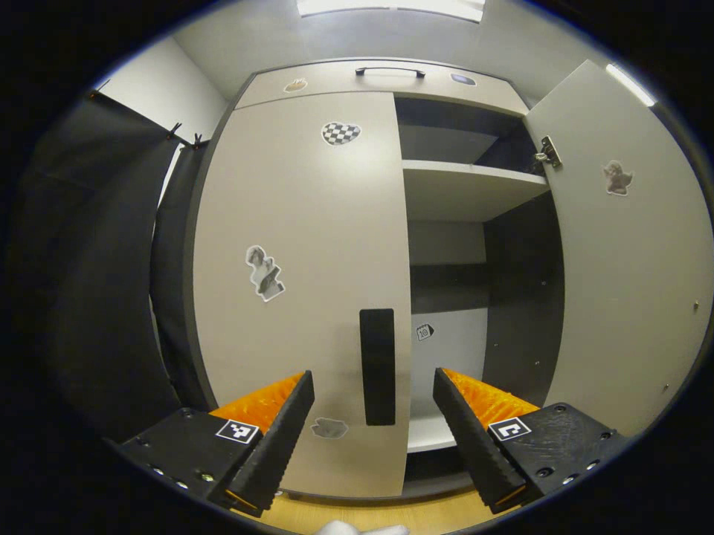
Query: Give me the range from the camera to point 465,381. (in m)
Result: 0.116m
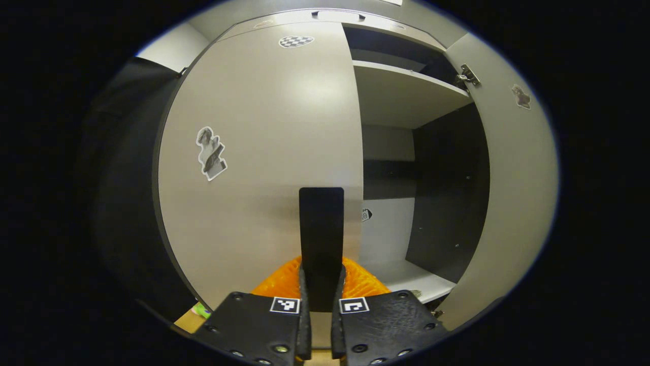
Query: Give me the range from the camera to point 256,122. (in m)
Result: 0.134m
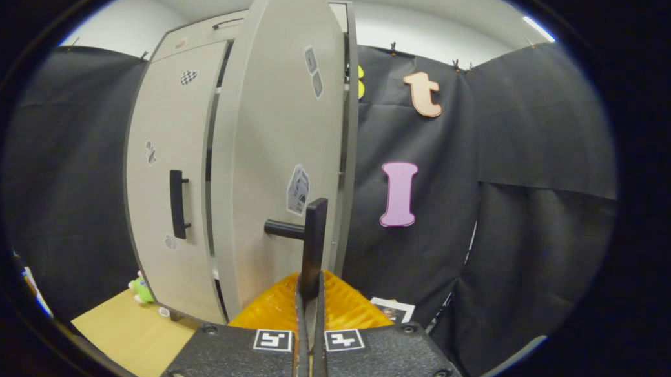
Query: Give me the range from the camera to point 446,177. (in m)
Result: 0.864m
